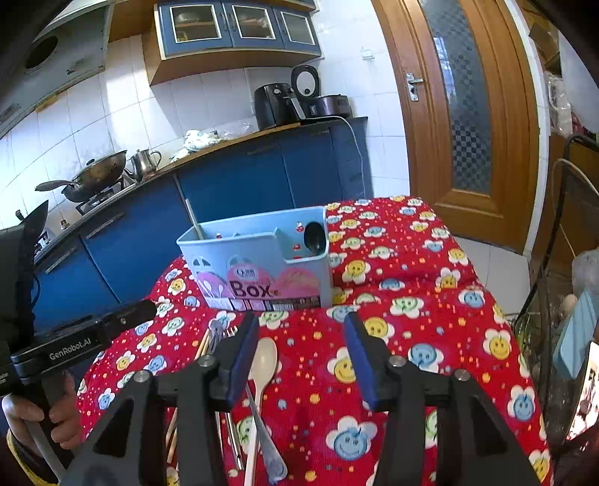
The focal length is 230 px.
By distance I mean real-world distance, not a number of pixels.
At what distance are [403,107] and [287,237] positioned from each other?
4.323ft

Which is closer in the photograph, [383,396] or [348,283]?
[383,396]

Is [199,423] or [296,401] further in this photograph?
[296,401]

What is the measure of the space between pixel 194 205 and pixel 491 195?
1.524m

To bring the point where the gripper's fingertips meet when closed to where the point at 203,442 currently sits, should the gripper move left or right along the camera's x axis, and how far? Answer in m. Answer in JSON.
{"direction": "left", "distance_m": 0.026}

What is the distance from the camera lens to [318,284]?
10.40 inches

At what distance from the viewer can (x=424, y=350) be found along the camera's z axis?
0.187 m

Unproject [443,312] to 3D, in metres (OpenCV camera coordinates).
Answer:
(0.159, 0.059, 0.214)

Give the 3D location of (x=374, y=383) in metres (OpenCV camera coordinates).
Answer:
(0.025, 0.042, 0.067)

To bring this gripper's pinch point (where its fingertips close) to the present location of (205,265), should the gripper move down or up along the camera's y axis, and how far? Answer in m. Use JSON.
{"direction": "up", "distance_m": 0.028}

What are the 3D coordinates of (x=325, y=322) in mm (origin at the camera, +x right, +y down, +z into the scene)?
(29, 71, 252)

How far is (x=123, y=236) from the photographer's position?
56.3 cm

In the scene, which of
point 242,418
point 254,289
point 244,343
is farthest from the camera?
point 254,289

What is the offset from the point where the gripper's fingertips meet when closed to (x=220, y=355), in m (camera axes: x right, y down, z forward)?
(-0.032, 0.001, -0.050)

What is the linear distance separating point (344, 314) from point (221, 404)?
207mm

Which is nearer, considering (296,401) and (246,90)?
(296,401)

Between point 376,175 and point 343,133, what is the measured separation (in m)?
0.440

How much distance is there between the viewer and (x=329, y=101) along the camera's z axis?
1.150m

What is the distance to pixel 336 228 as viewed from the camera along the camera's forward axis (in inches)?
17.06

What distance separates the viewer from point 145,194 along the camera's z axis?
0.582 meters

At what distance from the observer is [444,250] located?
302mm

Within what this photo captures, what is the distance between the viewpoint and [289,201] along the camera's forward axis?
1.040 meters

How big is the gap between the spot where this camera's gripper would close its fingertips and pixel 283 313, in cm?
15.6

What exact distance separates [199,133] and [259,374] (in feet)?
2.962

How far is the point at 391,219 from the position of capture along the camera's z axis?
420 millimetres

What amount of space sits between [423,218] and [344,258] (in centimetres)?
19.9

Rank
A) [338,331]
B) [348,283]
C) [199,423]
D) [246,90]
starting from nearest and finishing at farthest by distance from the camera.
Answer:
1. [199,423]
2. [338,331]
3. [348,283]
4. [246,90]
